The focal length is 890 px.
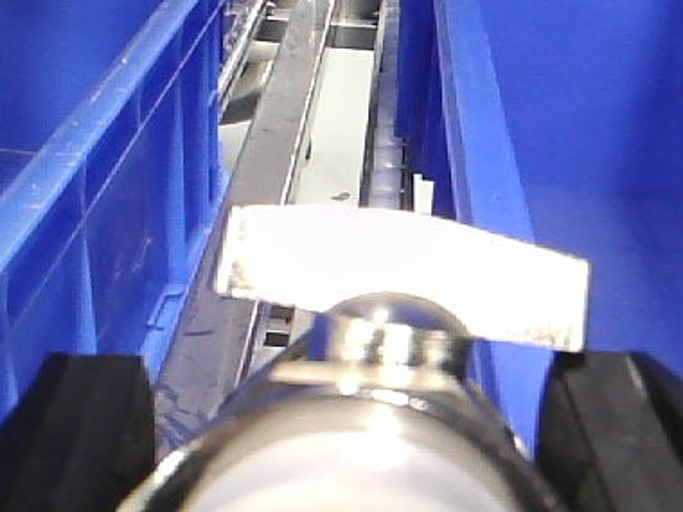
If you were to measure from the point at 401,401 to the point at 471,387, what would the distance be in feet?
0.040

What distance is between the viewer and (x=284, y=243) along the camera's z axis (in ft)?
0.386

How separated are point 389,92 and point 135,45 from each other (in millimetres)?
454

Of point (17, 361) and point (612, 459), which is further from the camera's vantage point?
point (17, 361)

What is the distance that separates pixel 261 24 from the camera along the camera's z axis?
3.363 ft

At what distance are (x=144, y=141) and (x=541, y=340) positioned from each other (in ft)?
1.036

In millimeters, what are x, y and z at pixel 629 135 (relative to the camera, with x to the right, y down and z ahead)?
(193, -81, 598)

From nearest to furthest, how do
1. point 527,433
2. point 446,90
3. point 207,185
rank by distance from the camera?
point 527,433, point 446,90, point 207,185

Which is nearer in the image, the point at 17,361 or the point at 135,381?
the point at 135,381

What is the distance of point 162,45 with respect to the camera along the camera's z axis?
1.248ft

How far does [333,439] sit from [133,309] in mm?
358

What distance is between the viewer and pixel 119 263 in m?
0.393

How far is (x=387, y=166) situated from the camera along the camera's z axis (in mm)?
683

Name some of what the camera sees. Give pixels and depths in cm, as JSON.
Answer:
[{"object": "roller track", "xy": [292, 112], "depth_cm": 69.5}, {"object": "silver valve", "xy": [374, 390], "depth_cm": 10.2}]

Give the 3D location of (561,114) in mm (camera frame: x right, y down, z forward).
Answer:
(147, -95, 594)

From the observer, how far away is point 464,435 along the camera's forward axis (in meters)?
0.098

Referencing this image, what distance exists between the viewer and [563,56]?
0.573 metres

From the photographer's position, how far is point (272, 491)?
82 millimetres
